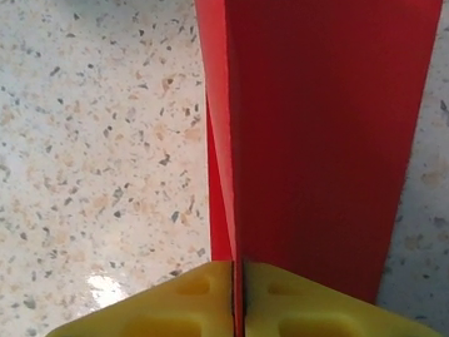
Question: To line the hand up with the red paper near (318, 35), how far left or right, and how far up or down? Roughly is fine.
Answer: right by 2 centimetres, up by 3 centimetres

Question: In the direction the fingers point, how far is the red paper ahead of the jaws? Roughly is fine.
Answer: 7 centimetres

